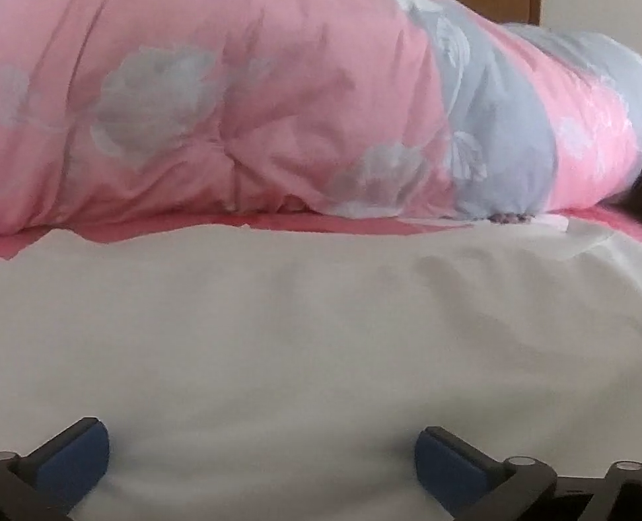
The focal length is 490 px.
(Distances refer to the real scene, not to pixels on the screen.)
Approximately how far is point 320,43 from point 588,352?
0.30 meters

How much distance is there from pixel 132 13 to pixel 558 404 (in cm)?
35.6

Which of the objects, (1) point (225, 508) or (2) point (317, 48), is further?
(2) point (317, 48)

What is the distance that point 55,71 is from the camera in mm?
302

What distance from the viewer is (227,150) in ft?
1.33

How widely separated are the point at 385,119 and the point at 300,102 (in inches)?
3.03

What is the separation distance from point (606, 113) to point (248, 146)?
1.480ft

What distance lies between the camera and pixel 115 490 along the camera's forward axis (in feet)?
0.38

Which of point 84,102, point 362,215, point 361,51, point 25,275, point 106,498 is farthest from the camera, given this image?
point 362,215

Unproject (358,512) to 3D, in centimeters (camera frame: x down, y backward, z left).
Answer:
(6.8, -12.2, -1.2)

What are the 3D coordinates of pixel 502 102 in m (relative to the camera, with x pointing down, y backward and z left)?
(-0.157, -0.447, -0.181)

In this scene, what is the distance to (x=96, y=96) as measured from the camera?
12.83 inches

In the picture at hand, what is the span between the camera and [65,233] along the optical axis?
0.31 metres

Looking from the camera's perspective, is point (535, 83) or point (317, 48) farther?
point (535, 83)

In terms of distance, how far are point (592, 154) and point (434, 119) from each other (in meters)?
0.24

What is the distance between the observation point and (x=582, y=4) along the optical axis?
1659 mm

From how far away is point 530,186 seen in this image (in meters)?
0.50

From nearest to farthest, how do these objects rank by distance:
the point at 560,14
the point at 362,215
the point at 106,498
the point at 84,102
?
the point at 106,498, the point at 84,102, the point at 362,215, the point at 560,14

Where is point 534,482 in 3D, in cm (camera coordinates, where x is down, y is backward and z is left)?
(4.3, -8.6, -4.4)

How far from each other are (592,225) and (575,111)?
172 millimetres

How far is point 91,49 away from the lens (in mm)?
307

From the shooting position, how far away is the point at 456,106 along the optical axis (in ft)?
1.42

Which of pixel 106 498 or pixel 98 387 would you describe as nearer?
pixel 106 498
